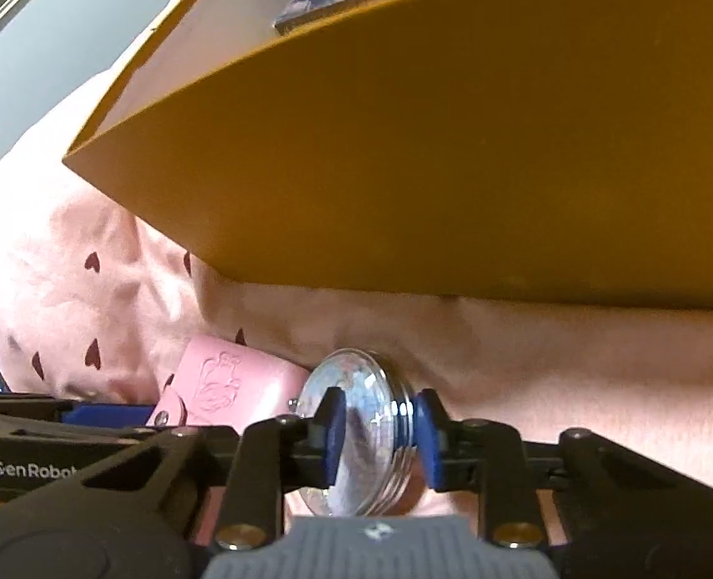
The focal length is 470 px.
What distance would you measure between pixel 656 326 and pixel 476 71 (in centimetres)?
9.8

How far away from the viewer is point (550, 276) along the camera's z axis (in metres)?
0.133

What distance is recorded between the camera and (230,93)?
0.333 feet

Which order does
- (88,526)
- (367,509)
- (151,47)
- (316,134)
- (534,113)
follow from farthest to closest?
(151,47) → (367,509) → (316,134) → (534,113) → (88,526)

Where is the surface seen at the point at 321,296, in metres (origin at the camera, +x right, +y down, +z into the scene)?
(-0.016, 0.003, 0.217)

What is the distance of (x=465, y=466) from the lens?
0.294 ft

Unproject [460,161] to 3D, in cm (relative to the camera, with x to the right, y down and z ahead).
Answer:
(2.3, -2.8, 9.9)

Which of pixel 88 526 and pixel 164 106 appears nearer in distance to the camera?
pixel 88 526

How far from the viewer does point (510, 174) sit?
9.7cm

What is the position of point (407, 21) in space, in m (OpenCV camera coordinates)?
(0.008, -0.045, 0.069)

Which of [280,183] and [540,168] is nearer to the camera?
[540,168]

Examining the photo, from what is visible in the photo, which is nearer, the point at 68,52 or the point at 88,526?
the point at 88,526

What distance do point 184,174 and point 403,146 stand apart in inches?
3.28

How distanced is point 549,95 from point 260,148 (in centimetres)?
7.6

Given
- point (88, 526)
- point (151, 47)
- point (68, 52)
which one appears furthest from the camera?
point (68, 52)

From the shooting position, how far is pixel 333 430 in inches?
4.23

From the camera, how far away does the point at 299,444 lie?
0.320 feet

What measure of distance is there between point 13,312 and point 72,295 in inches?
1.47

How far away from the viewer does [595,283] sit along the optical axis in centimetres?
12.6

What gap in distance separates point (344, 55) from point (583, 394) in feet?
0.381

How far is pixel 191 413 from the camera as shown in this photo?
212 millimetres

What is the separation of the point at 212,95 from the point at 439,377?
0.399 feet

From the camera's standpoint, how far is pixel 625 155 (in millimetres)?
78
